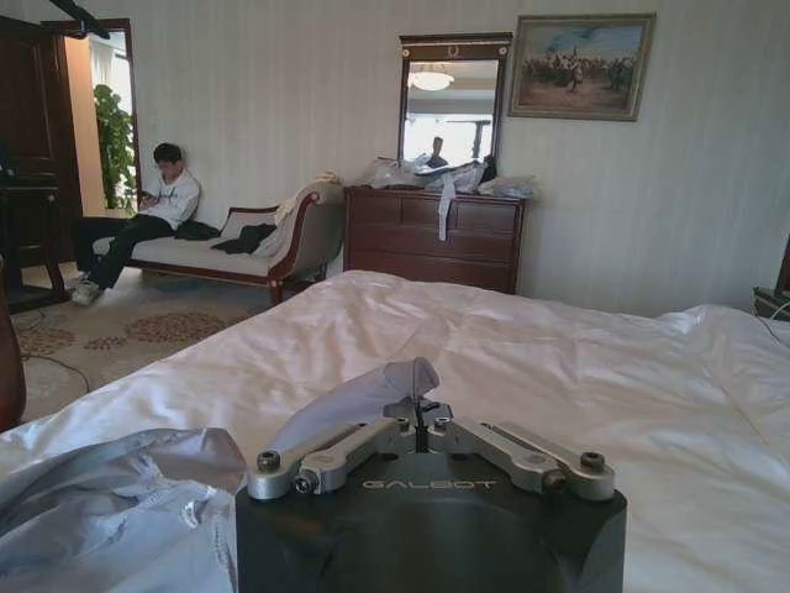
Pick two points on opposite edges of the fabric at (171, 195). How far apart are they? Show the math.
Real size ~ 47.3 cm
Endpoints: (160, 218), (186, 170)
Size in the image = sqrt((186 - 160)**2 + (218 - 170)**2) = 55 px
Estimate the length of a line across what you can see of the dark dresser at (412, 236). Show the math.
Real size ~ 113.7 cm
Endpoints: (346, 231), (518, 246)
Size in the image = sqrt((518 - 346)**2 + (246 - 231)**2) = 173 px
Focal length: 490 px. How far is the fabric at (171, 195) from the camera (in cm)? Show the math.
Depth = focal length * real size / size in the image = 490 * 47.3 / 55 = 421.4 cm
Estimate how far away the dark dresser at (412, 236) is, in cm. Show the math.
Depth = focal length * real size / size in the image = 490 * 113.7 / 173 = 322.0 cm
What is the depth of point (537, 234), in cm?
340.2
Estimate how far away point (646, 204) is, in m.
3.153
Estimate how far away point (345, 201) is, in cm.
325.9
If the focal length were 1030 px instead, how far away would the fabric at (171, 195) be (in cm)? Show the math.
Depth = focal length * real size / size in the image = 1030 * 47.3 / 55 = 885.8 cm
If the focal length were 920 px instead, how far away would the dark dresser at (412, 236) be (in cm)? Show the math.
Depth = focal length * real size / size in the image = 920 * 113.7 / 173 = 604.6 cm
